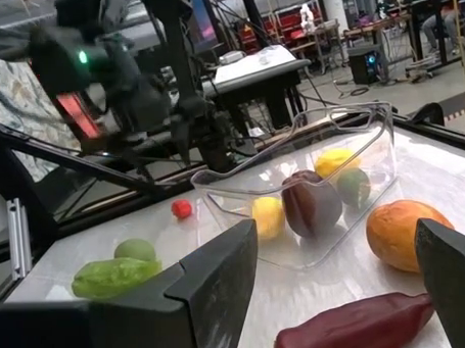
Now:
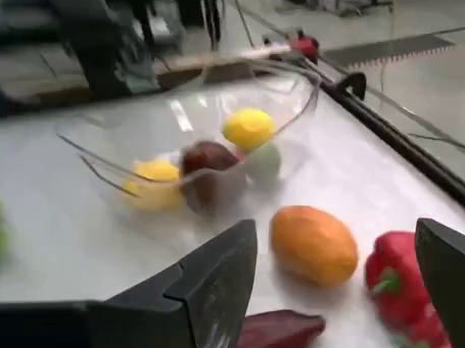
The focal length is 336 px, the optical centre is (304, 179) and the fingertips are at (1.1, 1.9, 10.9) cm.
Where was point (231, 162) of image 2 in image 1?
[321, 179]
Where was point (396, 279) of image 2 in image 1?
out of view
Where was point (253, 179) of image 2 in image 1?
[349, 204]
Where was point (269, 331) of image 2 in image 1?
[378, 310]
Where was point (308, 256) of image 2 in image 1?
[404, 242]
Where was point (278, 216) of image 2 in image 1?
[370, 218]
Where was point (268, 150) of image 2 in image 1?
[354, 171]
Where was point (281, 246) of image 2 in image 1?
[378, 242]
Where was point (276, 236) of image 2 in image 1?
[371, 236]
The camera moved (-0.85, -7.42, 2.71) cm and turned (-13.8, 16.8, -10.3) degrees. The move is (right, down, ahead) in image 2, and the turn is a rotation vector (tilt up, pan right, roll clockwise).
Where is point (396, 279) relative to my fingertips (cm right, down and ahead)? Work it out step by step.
Same point in image 1: out of view, so can't triangulate
Depth by eye ≈ 26.3 cm
Right of the camera = (x − centre x) × depth / focal length = (396 − 304) × 26.3 / 336 = 7.2 cm
Down from the camera = (y − centre y) × depth / focal length = (279 − 179) × 26.3 / 336 = 7.8 cm
From the fingertips = (right, down, depth) − fingertips = (7.2, 7.8, 26.3) − (1.1, 1.9, 10.9) = (6.1, 5.9, 15.4) cm
Is that point where the fingertips would close? no
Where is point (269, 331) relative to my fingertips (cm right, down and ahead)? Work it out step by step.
Same point in image 1: (378, 310)
Lens distortion: small
Corrected for the turn = (378, 310) rotated by (13.8, -16.8, 10.3) degrees = (261, 224)
Shift in y = 224 − 331 = -107 px
Pixels from centre = 224 − 179 = 45 px
Depth = (focal length × move down − pixels from centre × move ahead) / shift = (336 × (-7.42) − 45 × 2.71) / (-107) = (-2493.12 − 121.95) / (-107) = -2615.07 / (-107) = 24.4 cm
Right of the camera = (x − centre x) × depth / focal length = (269 − 304) × 24.4 / 336 = -2.5 cm
Down from the camera = (y − centre y) × depth / focal length = (331 − 179) × 24.4 / 336 = 11.0 cm
From the fingertips = (right, down, depth) − fingertips = (-2.5, 11.0, 24.4) − (1.1, 1.9, 10.9) = (-3.6, 9.1, 13.5) cm
Is that point where the fingertips would close? no
